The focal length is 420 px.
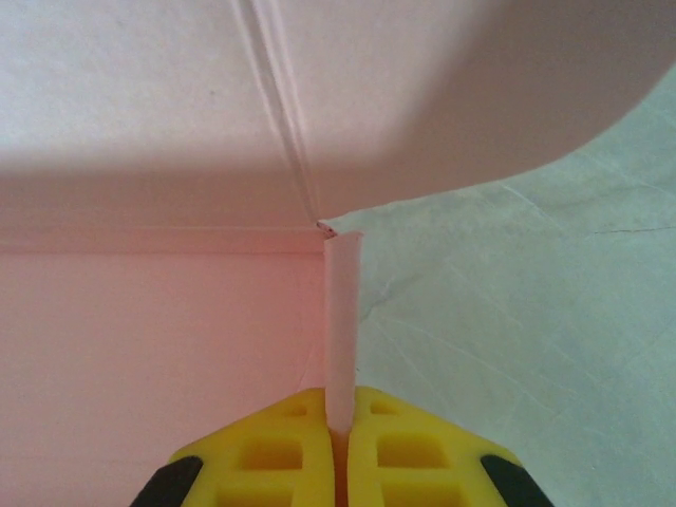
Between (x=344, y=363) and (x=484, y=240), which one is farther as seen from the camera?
(x=484, y=240)

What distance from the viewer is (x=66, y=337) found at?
12.4 centimetres

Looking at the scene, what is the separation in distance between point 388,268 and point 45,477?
5.29 inches

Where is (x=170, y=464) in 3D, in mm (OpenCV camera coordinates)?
(-25, 32, 62)

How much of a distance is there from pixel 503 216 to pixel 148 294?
12.0 cm

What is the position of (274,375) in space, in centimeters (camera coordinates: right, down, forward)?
(-1.7, 3.4, 11.8)

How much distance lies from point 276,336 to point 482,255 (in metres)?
0.080

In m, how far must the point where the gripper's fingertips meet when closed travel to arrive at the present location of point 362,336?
0.078

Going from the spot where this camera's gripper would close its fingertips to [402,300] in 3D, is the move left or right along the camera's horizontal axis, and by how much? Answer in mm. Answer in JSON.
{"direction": "right", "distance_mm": 26}

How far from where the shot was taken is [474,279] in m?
0.151

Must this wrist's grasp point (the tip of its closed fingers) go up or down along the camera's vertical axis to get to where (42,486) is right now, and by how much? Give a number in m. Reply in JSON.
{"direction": "down", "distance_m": 0.038}

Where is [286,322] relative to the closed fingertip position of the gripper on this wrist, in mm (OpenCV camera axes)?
(-15, -16, 25)

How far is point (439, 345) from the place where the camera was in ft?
0.512

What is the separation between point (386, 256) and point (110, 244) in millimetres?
97

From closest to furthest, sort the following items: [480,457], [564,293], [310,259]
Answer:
[480,457] < [310,259] < [564,293]

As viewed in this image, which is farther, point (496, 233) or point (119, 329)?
point (496, 233)

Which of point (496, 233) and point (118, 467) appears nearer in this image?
point (118, 467)

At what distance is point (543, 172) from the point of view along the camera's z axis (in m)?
0.141

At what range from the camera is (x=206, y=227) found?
121mm

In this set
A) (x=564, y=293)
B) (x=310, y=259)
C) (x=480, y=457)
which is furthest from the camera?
(x=564, y=293)

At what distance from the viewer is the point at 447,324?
15.5cm

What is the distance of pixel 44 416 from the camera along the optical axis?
126mm

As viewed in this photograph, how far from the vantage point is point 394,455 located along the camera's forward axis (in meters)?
0.072

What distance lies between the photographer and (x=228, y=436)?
2.74 inches

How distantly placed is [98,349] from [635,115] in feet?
0.590

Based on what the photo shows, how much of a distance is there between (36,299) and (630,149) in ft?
0.624

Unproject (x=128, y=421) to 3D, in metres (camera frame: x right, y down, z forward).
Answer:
(-0.060, 0.049, 0.122)
